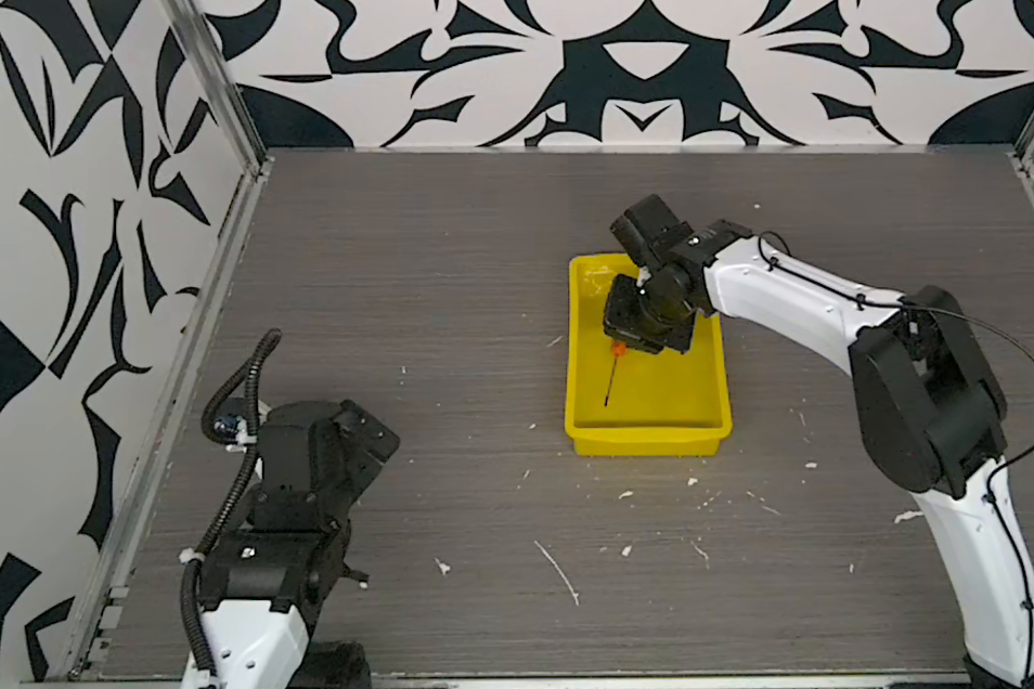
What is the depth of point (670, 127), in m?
1.256
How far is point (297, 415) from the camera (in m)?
0.650
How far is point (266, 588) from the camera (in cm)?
55.6
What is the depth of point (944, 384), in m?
0.607
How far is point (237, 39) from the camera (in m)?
1.126
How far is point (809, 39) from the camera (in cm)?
113.9
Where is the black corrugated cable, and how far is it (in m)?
(201, 654), 0.518 m
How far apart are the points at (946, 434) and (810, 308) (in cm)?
13.3
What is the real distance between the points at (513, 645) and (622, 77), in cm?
73.9
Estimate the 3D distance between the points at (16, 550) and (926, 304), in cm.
85.5
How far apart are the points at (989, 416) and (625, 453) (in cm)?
43.2
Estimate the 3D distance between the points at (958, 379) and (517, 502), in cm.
49.9
